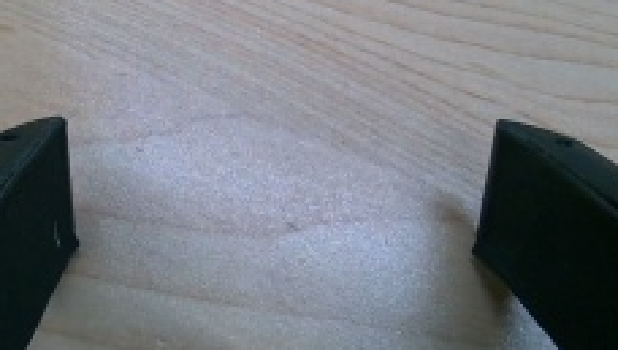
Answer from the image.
### Tell me the distance from the viewpoint to point (443, 207). Report lengths in cm. Number only.
11.2

### Which sits further from the lens, point (616, 58) or point (39, 343)?
point (616, 58)

### I'd like the distance from the camera to point (131, 188). Report lengths in cm. Number only.
10.5

### Say the depth of point (52, 261). Report lengths in cm. Number only.
8.5

### distance from camera to point (462, 335)? Report lengths in cm. Number only.
10.3

### How long would a straight line from point (462, 335) to point (616, 58) be? Report lengths in cm. Number only.
7.0

### Compute the depth of point (375, 145) in camera coordinates. Report lengths in cm. Number only.
11.5

### Let me check the distance from point (443, 207) to point (52, 261). Report lengths in cm. Number only.
6.8

